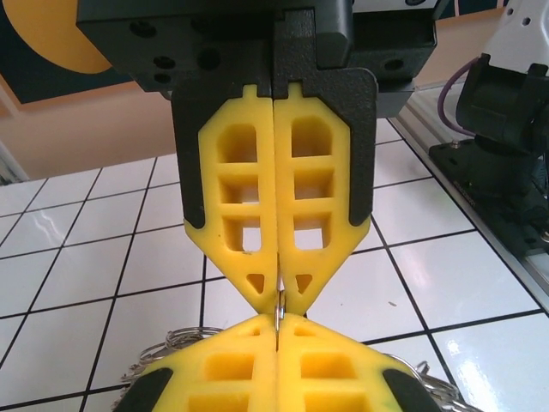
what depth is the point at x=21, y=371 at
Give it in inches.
I'd estimate 12.6 inches.

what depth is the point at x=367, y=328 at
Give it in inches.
I'd estimate 11.7 inches.

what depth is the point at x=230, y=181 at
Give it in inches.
I'd estimate 3.7 inches.

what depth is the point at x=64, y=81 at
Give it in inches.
I'd estimate 22.8 inches.

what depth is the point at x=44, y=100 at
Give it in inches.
I'd estimate 23.4 inches.

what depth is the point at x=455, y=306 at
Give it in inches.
I'd estimate 11.8 inches.

